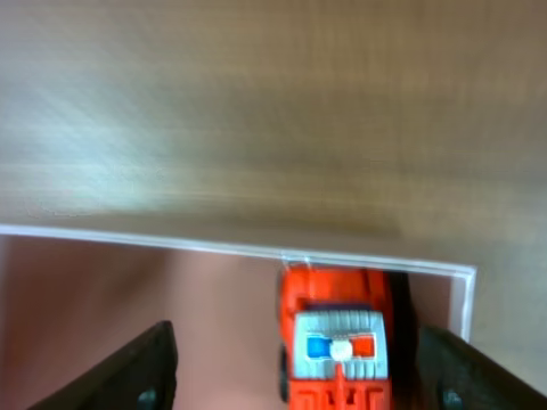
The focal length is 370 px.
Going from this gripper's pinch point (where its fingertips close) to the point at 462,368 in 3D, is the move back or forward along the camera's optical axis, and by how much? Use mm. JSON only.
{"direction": "back", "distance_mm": 26}

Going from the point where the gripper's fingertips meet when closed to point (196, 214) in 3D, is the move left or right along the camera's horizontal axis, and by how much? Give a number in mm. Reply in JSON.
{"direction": "left", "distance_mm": 57}

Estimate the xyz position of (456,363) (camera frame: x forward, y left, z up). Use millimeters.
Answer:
(71, -37, -32)

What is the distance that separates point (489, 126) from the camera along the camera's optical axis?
21.9cm

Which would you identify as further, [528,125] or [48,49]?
[48,49]

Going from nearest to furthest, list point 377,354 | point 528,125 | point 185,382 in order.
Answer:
1. point 377,354
2. point 528,125
3. point 185,382

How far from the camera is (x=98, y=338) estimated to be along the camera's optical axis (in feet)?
0.814

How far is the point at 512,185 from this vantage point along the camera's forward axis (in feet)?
0.714

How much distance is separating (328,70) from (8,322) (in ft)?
0.865

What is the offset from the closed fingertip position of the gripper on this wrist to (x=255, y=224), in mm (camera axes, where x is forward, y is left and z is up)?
(142, 19, 22)

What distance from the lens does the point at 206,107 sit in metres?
0.239

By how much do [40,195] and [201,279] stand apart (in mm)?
119

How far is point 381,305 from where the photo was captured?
0.564ft

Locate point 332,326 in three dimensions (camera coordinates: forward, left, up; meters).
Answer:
(0.163, -0.026, -0.054)

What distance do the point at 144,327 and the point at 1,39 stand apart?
208 mm

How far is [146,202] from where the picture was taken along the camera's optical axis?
0.801 ft

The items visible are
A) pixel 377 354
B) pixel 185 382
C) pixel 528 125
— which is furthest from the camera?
pixel 185 382

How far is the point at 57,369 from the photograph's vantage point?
251 mm

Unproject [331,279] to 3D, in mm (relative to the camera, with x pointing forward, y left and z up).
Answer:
(177, -28, -36)

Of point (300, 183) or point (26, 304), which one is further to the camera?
point (26, 304)

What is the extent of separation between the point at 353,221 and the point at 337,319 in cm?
8.0

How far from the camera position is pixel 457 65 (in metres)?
0.220

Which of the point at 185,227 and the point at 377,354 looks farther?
the point at 185,227

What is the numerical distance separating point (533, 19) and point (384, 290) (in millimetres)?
195

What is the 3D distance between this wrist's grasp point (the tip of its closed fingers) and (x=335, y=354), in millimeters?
76

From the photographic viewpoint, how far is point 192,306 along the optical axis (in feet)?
0.791

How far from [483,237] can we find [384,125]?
0.094m
